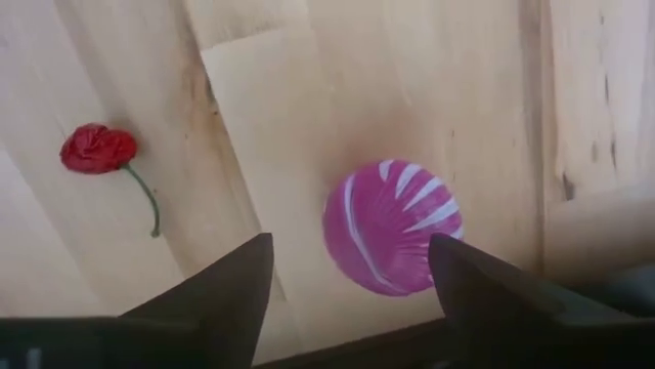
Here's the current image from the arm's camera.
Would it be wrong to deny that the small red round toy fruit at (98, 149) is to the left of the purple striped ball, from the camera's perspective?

Yes

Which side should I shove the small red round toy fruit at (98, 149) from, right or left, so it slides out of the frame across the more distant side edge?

Left

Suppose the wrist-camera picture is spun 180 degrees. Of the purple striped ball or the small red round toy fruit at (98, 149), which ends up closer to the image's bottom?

The small red round toy fruit

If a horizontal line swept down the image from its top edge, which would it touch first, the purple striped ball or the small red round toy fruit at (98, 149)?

The small red round toy fruit

